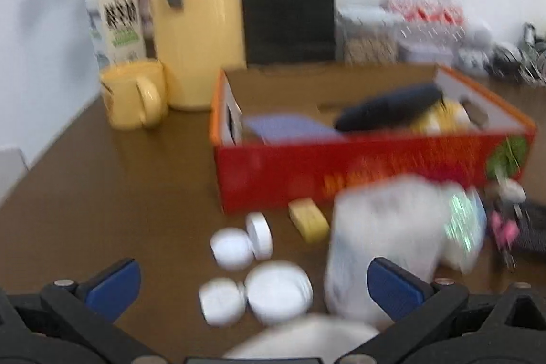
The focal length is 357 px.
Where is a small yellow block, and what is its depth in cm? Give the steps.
Position in the image: (309, 220)
Endpoints: (296, 228), (321, 211)
Size in pixels = √((321 − 296)² + (228 − 211)²) = 30 px
Actual size ≈ 2.5 cm
Depth = focal length × actual size / size in pixels = 357 × 2.5 / 30 = 29.8 cm
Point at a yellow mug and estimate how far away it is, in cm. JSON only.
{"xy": [133, 100], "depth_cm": 46.7}
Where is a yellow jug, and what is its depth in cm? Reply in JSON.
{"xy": [198, 17], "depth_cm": 46.2}
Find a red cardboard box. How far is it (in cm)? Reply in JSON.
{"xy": [353, 170], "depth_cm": 28.8}
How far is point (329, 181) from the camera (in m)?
0.292
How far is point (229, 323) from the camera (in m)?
0.217
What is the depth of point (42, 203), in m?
0.345
